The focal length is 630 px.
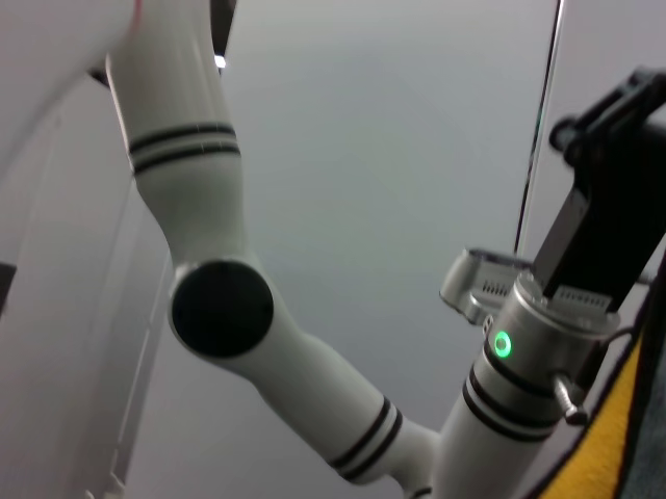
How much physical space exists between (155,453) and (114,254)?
1.707 meters

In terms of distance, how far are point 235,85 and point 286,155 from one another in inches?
4.55

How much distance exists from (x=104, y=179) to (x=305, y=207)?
5.476 feet

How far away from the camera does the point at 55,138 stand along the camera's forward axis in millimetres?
1962

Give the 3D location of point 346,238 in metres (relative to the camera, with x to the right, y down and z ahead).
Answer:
(0.007, -0.015, 0.723)

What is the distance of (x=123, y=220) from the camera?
7.614 ft

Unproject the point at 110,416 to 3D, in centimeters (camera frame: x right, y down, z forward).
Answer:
(-86.0, 62.0, 238.5)

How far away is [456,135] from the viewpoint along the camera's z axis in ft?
2.370

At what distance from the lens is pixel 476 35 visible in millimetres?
738

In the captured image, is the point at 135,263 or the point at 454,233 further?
the point at 135,263

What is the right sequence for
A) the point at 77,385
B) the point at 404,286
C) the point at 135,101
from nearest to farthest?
the point at 135,101 < the point at 404,286 < the point at 77,385

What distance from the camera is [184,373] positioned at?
73.1 cm

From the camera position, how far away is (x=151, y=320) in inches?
101.33

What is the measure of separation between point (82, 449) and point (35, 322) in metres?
0.550

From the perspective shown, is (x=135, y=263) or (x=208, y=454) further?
(x=135, y=263)

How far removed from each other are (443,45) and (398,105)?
0.089 m

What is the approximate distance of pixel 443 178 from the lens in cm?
71.6

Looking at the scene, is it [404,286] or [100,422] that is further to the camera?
[100,422]

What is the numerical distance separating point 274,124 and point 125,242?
1.751 metres

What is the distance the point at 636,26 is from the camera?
2.312 ft

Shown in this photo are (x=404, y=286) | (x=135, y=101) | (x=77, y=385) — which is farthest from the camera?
(x=77, y=385)

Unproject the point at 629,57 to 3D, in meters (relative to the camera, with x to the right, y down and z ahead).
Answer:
(0.318, -0.214, 0.701)

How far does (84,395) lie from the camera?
220.7cm
